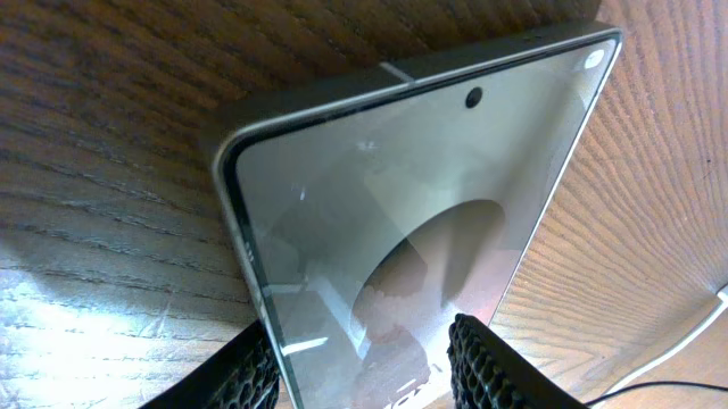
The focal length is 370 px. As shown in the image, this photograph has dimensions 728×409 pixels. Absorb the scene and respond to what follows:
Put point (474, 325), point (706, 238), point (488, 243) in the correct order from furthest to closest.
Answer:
point (706, 238)
point (488, 243)
point (474, 325)

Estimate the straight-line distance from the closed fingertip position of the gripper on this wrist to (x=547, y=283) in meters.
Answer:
0.109

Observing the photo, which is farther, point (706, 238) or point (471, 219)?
point (706, 238)

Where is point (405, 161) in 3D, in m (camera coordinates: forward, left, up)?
(0.067, -0.007, 0.008)

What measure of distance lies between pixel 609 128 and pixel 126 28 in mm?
118

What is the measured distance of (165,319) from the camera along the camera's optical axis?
7.8cm

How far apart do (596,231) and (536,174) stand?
81 mm

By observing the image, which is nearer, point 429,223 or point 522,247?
point 429,223

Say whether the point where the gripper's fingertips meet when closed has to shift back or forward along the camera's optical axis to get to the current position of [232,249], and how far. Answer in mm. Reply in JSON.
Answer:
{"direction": "back", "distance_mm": 21}

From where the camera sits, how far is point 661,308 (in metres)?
0.346

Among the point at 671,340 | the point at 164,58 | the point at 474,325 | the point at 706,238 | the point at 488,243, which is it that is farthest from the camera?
the point at 671,340

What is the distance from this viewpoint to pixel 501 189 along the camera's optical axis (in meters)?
0.090

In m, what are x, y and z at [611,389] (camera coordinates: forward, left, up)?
(0.578, -0.386, -0.292)

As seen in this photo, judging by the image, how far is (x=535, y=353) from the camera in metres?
0.240

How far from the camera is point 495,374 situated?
0.065m

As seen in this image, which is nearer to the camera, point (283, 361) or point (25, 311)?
point (25, 311)

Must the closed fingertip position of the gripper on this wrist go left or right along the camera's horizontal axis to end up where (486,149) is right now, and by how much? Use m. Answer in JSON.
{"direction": "right", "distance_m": 0.026}

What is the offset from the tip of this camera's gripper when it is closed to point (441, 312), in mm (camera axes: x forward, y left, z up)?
(26, -26, -2)

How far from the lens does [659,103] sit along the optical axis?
0.363 ft

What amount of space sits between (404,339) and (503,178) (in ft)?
0.202

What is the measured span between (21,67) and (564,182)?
126 millimetres

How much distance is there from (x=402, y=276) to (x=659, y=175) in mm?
123

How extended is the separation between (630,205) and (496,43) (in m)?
0.123

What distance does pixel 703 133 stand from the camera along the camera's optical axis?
13.8 centimetres

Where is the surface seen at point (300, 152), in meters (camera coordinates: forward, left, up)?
(0.055, 0.010, 0.008)

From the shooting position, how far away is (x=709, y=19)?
0.313 feet

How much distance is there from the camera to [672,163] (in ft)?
0.470
